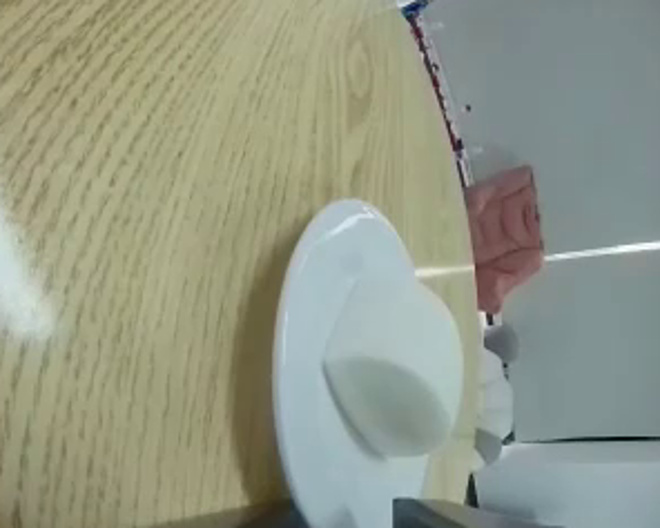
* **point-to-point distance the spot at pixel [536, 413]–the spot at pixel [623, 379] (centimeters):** 71
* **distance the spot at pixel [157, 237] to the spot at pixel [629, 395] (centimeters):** 293
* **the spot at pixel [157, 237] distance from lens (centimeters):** 7
